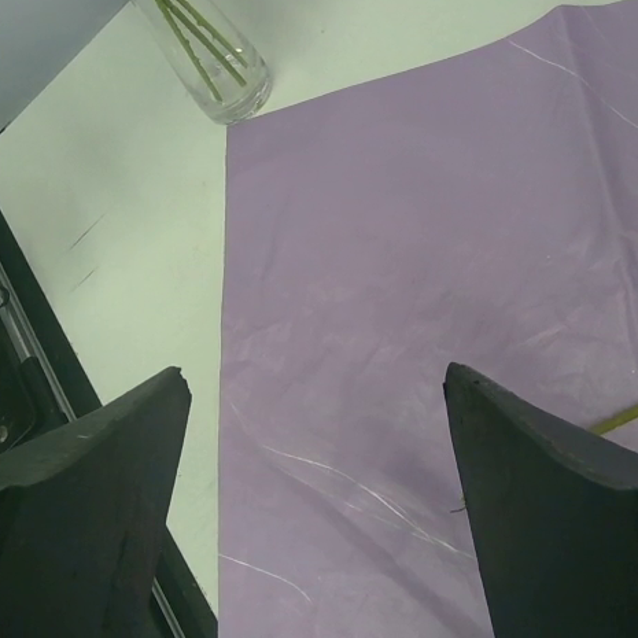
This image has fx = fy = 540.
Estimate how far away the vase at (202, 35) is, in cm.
41.8
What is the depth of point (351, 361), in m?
0.353
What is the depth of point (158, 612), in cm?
35.4
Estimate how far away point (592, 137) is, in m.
0.334
